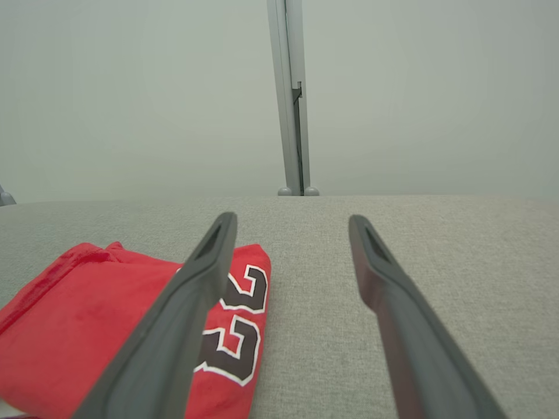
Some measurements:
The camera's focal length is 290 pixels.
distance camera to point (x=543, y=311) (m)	0.217
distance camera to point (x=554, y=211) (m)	0.355
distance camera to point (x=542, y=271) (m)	0.255
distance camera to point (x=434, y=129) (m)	0.618
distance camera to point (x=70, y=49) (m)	0.697
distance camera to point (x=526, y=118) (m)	0.562
